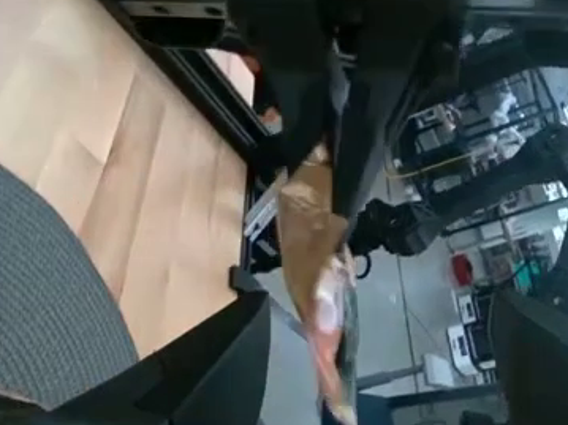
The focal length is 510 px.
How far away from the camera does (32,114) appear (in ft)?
1.297

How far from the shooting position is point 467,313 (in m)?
5.001

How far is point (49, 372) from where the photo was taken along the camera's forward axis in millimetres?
334

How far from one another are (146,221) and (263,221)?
190 millimetres

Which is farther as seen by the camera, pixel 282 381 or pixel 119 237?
pixel 282 381

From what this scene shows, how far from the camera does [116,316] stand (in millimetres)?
396

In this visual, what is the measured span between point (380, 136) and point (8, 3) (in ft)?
1.224

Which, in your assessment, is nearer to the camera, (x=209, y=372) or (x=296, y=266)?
(x=209, y=372)

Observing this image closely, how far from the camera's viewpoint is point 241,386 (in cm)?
8.4

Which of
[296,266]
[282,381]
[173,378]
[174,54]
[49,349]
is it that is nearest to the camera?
[173,378]

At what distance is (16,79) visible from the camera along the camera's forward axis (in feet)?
1.289

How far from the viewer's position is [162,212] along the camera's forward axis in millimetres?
491

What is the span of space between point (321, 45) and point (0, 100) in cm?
30.2

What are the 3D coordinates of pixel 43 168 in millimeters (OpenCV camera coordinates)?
(-171, -31, 387)

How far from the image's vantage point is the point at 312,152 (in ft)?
0.513

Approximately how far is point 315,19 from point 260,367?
102mm

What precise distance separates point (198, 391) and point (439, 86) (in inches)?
5.37

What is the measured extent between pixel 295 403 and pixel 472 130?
12.540ft

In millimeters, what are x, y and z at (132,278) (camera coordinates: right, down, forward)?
(-122, 54, 428)

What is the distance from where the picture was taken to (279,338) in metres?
2.185

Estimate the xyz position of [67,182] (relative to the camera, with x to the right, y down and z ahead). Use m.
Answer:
(-0.161, -0.022, 0.401)

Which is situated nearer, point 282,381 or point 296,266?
point 296,266

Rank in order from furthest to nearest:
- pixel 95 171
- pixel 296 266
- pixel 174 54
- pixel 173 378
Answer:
pixel 174 54, pixel 95 171, pixel 296 266, pixel 173 378
